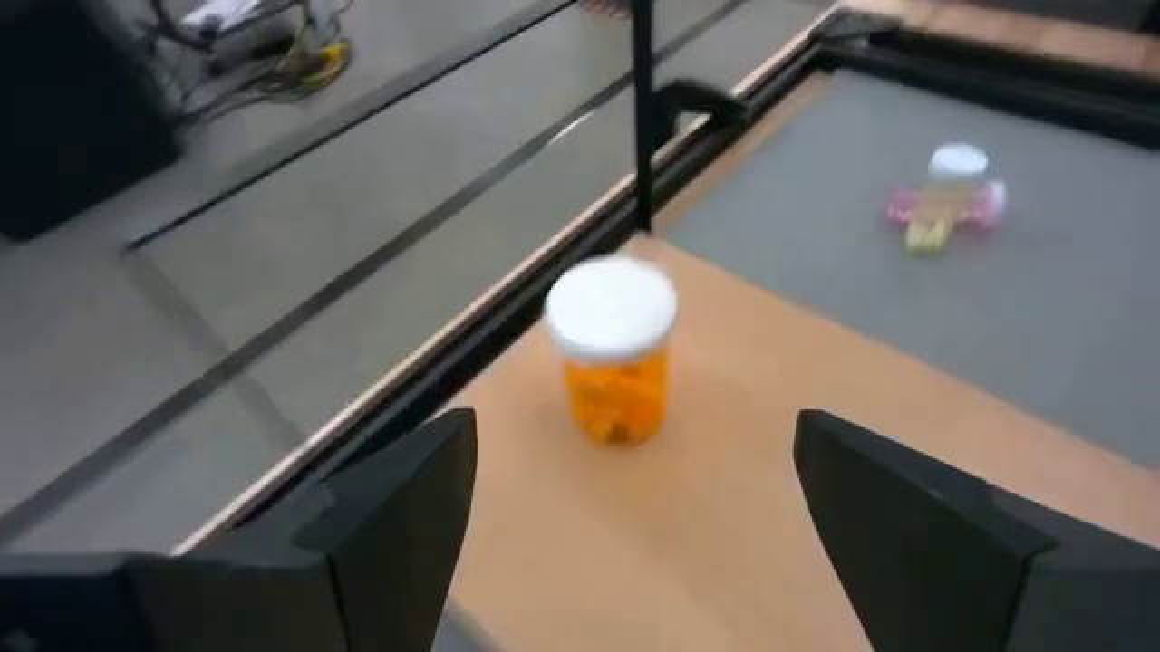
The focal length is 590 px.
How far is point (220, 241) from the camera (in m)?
1.875
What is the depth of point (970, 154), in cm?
31.7
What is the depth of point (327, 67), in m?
2.563
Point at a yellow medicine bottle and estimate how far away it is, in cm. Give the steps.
Location: (609, 310)
Endpoints: (559, 349), (667, 349)
Size in pixels = 667 - 559 = 108 px
Physical size ≈ 3.7 cm
Depth = focal length * physical size / size in pixels = 590 * 3.7 / 108 = 20.2 cm
